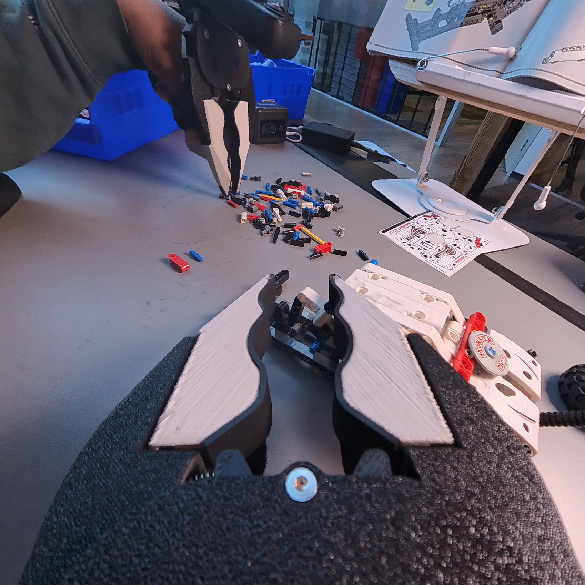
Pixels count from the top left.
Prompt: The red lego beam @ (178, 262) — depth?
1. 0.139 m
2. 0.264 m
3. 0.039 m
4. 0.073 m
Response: 2.

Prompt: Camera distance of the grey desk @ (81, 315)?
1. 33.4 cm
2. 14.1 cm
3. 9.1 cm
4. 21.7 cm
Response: 4.

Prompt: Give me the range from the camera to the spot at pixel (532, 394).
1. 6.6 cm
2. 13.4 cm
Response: 2.

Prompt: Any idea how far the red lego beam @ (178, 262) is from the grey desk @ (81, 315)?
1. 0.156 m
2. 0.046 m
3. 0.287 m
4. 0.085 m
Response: 4.

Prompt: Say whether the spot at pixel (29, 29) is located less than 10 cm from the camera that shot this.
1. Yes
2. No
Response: 2.

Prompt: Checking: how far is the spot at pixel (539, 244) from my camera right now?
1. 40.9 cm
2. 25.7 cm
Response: 1.

